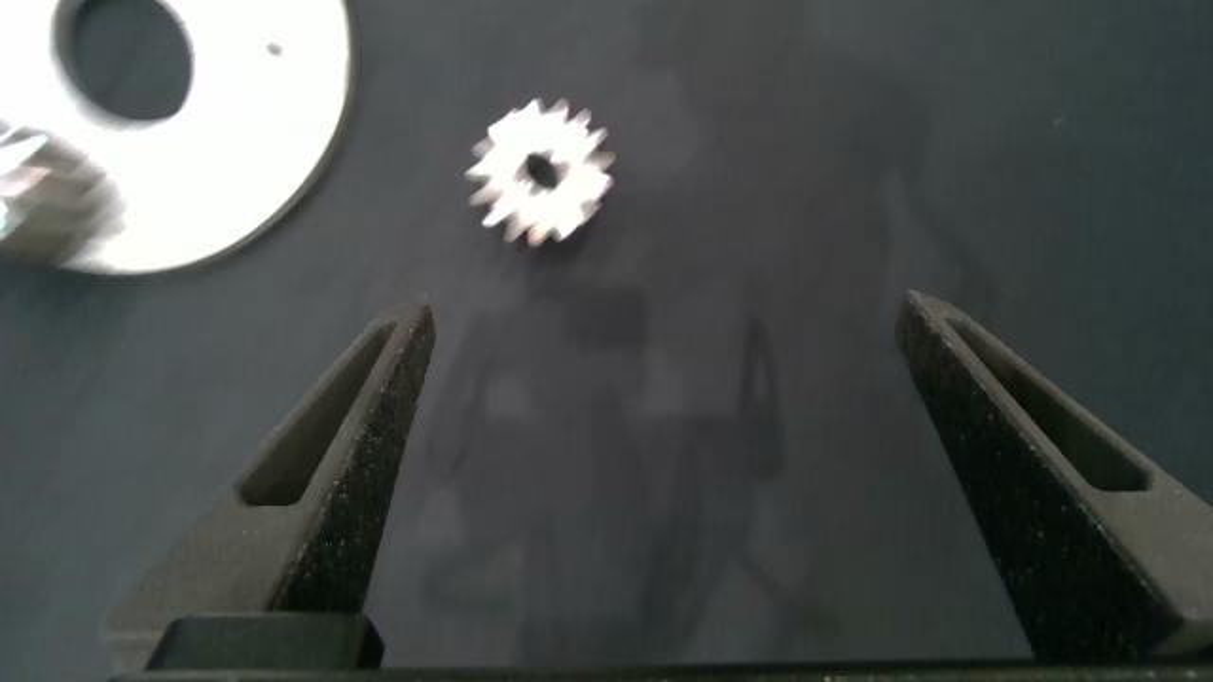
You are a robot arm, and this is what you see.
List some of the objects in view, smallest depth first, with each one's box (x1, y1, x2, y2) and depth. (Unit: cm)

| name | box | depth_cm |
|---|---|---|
| shiny metal part | [0, 123, 116, 261] | 18.6 |
| small metal gear | [466, 99, 614, 246] | 20.4 |
| shiny metal part | [0, 0, 351, 275] | 20.4 |

